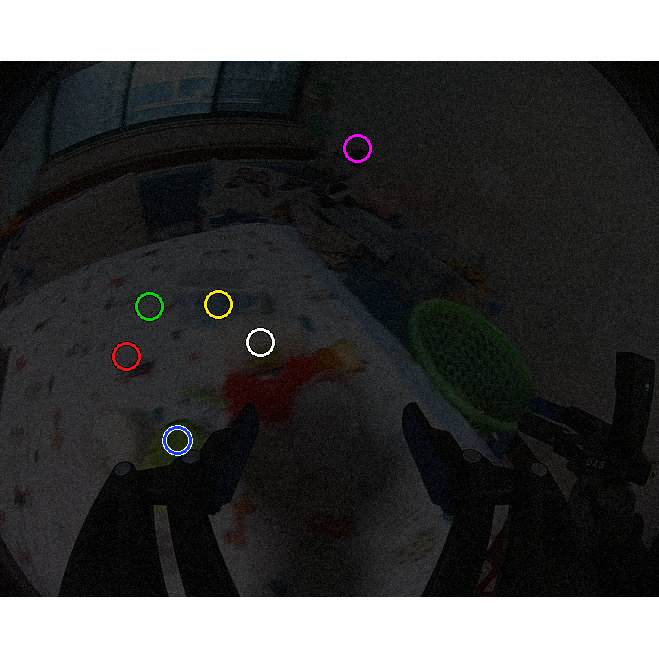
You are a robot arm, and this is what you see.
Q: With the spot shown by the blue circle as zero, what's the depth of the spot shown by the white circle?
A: 70 millimetres.
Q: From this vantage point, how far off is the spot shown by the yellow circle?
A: 261 millimetres.
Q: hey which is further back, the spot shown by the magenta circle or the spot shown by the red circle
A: The spot shown by the magenta circle.
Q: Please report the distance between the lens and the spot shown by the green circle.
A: 293 millimetres.
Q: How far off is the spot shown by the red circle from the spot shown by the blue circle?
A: 161 millimetres.
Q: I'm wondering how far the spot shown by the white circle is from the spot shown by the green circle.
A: 212 millimetres.
